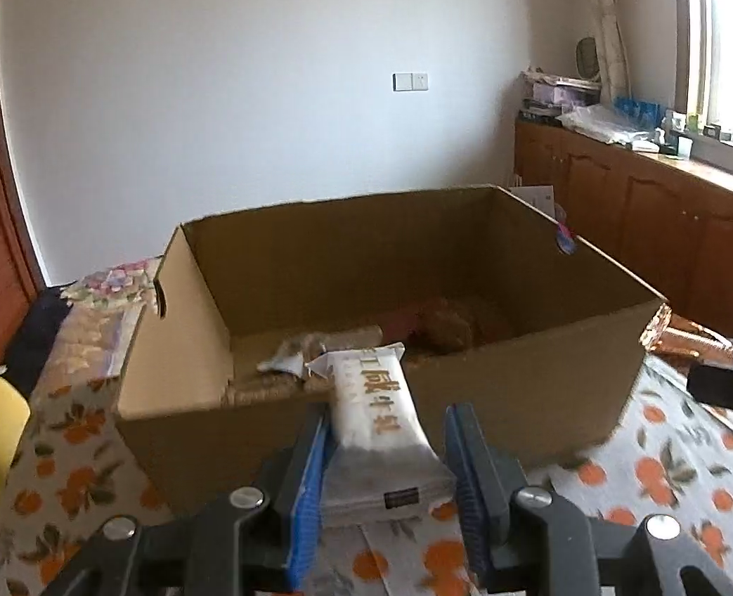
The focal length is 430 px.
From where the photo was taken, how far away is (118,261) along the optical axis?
1.906 metres

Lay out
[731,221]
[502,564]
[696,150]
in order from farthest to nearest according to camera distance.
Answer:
[696,150], [731,221], [502,564]

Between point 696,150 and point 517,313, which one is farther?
point 696,150

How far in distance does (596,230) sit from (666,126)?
1.934 ft

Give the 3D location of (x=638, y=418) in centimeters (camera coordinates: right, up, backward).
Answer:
(21.9, -9.8, -29.0)

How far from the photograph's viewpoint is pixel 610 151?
147.6 cm

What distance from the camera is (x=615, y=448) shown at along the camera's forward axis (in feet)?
0.883

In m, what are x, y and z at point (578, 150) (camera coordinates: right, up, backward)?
(0.927, 0.657, -1.663)

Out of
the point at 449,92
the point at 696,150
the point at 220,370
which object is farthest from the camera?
the point at 449,92

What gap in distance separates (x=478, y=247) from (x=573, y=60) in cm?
223.5

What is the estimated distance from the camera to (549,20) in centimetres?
180.9

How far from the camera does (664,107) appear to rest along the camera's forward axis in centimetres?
146.4

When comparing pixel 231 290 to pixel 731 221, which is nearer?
pixel 231 290

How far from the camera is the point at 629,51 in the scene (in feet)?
5.059

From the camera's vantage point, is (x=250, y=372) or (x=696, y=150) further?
(x=696, y=150)

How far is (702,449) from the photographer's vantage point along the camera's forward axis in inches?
9.81

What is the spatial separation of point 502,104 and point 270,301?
2.056 m

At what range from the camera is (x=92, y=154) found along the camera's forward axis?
1625 millimetres

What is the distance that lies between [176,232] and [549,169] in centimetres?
196.5

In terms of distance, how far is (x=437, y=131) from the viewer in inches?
79.34

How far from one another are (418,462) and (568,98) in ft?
7.098

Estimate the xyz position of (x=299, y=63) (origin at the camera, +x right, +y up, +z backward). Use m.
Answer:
(-0.309, 1.039, -1.704)

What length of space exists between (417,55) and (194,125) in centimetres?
107.3
